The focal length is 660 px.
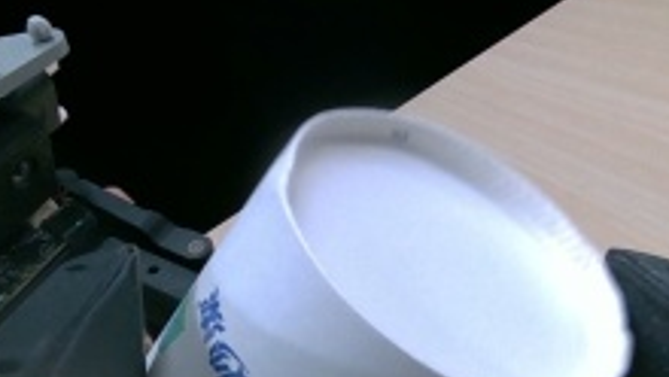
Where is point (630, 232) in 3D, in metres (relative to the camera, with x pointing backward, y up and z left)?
(-0.324, -0.022, -0.143)

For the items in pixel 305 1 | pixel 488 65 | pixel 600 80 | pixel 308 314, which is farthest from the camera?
pixel 305 1

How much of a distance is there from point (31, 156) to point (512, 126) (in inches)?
13.34

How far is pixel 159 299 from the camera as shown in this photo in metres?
0.186

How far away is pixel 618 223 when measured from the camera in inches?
13.07

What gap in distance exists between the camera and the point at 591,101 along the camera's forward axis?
1.403 ft

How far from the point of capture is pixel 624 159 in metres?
0.370

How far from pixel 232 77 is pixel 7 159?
76.3 cm

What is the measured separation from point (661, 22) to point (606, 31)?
0.116 feet

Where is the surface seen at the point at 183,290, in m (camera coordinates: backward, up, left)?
(-0.183, -0.029, 0.043)

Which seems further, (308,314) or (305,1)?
(305,1)

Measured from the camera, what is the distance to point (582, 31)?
0.504 m

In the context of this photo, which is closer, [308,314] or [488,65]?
[308,314]

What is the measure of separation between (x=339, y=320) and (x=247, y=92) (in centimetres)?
87.1

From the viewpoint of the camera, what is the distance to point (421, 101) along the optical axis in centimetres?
52.4

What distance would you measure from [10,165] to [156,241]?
47mm

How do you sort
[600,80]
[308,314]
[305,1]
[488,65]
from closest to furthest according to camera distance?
[308,314]
[600,80]
[488,65]
[305,1]

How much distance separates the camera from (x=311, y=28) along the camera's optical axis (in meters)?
0.920

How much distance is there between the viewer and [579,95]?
437 millimetres

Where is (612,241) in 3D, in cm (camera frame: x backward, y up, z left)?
(-32.4, -2.6, -13.4)

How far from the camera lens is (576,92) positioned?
1.456ft

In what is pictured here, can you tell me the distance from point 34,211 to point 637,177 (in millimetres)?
298
